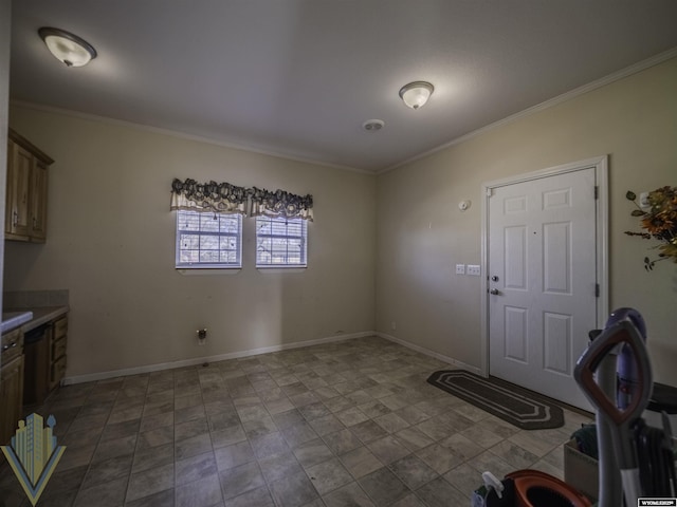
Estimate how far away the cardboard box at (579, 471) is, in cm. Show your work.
Opposite edges: (567, 441), (595, 503)
True size ≈ 32.3 cm
Apparent size = √((595 - 567)² + (503 - 441)²) = 68 px
Focal length ≈ 280 px
Depth = focal length · true size / apparent size = 280 · 32.3 / 68 = 133.0 cm
